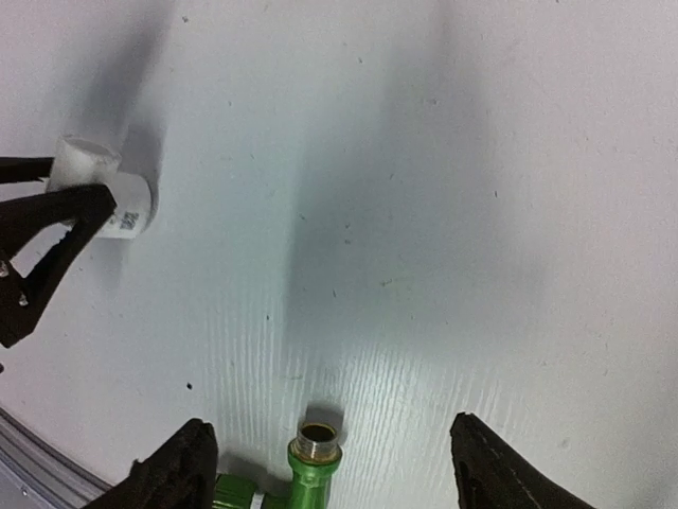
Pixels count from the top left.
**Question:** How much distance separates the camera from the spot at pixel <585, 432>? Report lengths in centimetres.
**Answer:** 14.8 centimetres.

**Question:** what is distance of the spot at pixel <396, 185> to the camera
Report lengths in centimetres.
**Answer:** 16.3 centimetres.

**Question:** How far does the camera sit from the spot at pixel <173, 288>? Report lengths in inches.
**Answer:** 7.5 inches.

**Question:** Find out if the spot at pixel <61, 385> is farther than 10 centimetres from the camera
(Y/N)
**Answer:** Y.

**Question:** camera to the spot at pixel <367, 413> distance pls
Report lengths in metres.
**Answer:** 0.172 metres.

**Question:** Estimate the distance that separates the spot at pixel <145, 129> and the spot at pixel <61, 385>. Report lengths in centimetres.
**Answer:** 20.7 centimetres.

